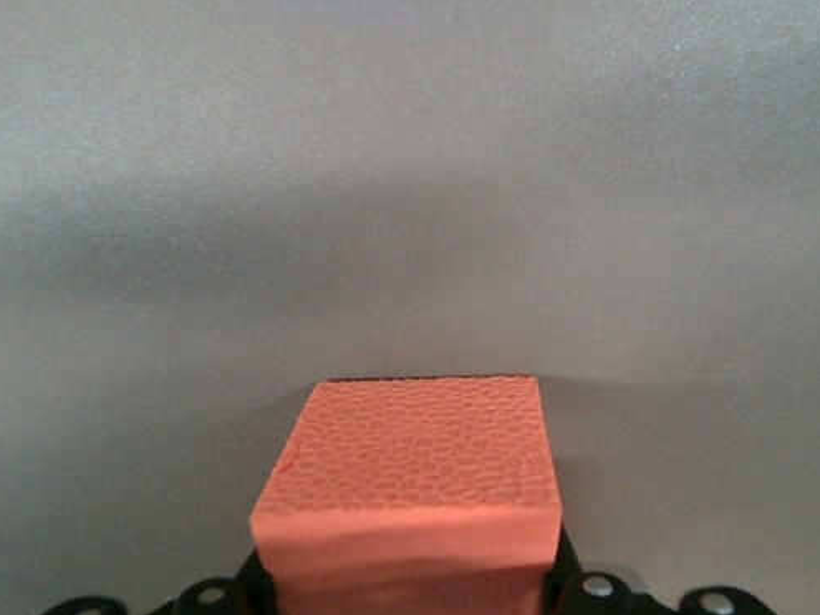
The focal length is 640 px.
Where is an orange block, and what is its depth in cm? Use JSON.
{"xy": [410, 509], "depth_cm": 11.5}
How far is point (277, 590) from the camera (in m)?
0.120
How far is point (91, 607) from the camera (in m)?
0.108
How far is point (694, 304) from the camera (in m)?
0.164
